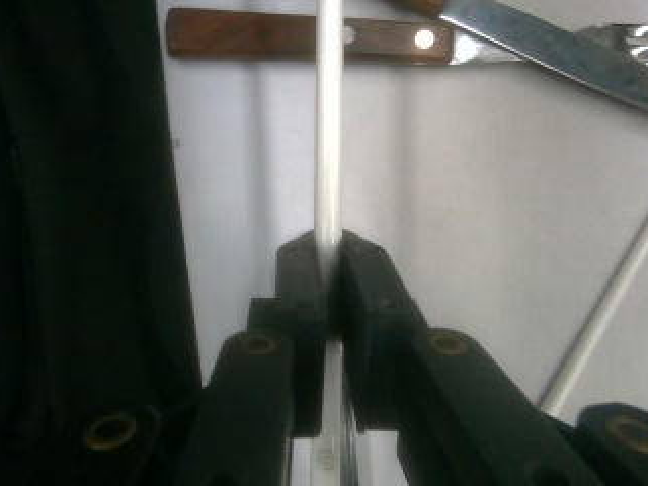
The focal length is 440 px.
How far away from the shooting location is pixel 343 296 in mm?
94

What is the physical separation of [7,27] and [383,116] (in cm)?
17.6

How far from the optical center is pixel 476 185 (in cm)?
16.6

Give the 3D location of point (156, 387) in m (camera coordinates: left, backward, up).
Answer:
(0.069, -0.176, -0.060)

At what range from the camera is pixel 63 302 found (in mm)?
188

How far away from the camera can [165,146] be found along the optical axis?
16.1cm

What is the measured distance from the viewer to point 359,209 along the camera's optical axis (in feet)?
0.535

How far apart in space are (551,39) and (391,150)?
0.213ft

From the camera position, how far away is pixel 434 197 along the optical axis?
16.5 centimetres

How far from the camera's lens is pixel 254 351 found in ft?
0.221

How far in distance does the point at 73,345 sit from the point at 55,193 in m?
0.070

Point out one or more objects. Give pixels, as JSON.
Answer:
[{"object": "stick", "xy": [327, 122]}]

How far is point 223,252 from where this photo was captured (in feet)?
0.524

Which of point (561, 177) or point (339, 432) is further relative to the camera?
point (561, 177)

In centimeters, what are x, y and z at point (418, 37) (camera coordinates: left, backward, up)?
(-3.1, -15.0, 6.9)

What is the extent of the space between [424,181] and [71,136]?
15.6cm

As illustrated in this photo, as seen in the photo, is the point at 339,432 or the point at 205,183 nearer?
the point at 339,432

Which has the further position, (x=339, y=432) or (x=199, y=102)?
(x=199, y=102)
